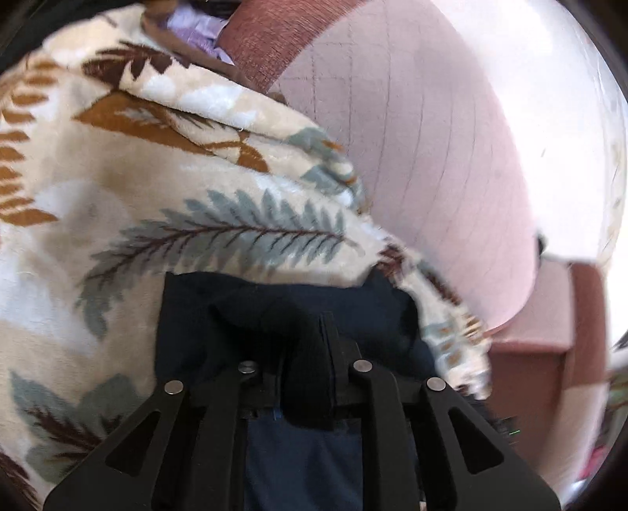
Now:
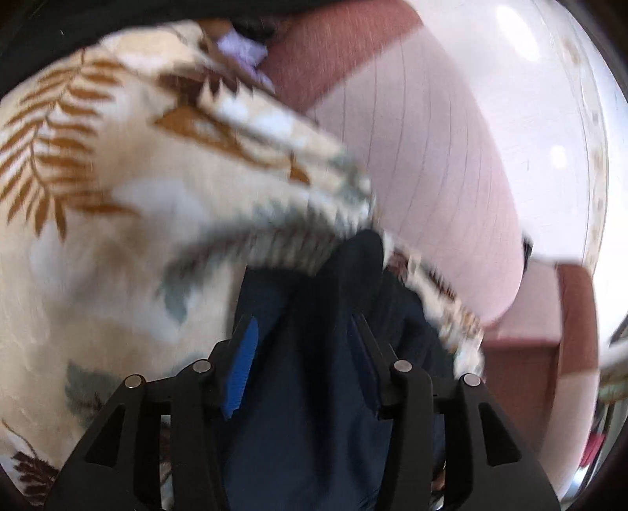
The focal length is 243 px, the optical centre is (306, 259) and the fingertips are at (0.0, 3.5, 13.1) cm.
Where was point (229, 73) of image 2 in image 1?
[167, 50]
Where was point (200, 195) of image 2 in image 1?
[123, 192]
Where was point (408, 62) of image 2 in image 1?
[389, 15]
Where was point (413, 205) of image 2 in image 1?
[409, 195]
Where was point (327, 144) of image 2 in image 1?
[286, 115]
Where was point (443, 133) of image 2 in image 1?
[442, 106]
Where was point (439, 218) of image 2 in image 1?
[441, 212]
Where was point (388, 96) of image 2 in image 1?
[368, 58]
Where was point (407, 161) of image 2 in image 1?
[398, 140]
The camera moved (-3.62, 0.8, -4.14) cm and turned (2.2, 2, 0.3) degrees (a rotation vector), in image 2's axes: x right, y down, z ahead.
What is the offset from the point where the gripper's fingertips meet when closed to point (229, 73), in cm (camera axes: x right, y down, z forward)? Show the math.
Same point in image 1: (167, 50)
Lens distortion: too large to triangulate
Depth by eye ≈ 13.0 cm
Right of the camera ≈ -5.5 cm
Down from the camera ≈ -13.4 cm
Offset = (right, down, depth) - fingertips = (-5.5, -13.4, 13.0) - (0.0, 3.5, 13.1) = (-5.5, -16.9, -0.1) cm
Between the fingers? no
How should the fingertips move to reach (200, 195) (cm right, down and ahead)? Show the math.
Same point in image 1: (123, 192)
Lens distortion: too large to triangulate
Depth by eye ≈ 13.3 cm
Right of the camera ≈ -6.4 cm
Down from the camera ≈ -3.9 cm
Offset = (right, down, depth) - fingertips = (-6.4, -3.9, 13.3) - (0.0, 3.5, 13.1) = (-6.4, -7.4, 0.2) cm
Between the fingers? no
